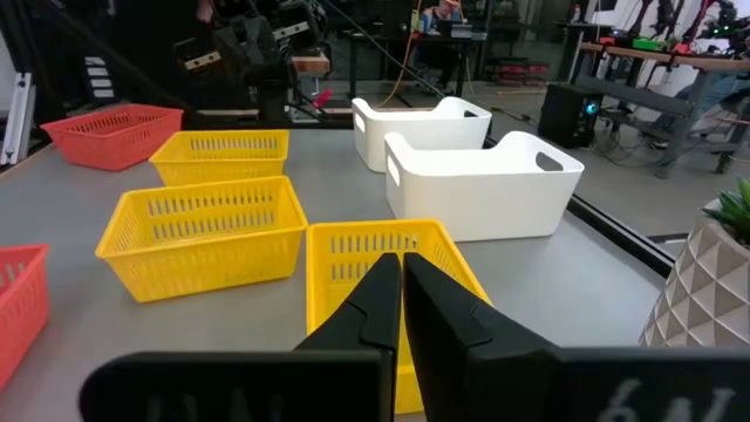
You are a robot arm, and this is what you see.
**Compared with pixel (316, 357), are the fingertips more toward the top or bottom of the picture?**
Top

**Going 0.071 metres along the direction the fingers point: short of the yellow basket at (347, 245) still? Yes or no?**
Yes

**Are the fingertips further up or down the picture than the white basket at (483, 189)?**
Down

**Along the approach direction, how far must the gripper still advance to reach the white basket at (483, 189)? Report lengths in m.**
0.253

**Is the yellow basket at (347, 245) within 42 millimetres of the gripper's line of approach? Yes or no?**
No

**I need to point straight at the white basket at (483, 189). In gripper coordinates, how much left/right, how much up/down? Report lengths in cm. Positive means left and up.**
(-9.4, -5.5)

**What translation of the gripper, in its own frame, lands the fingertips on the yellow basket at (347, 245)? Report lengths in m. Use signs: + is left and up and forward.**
(0.031, -0.076, 0.174)

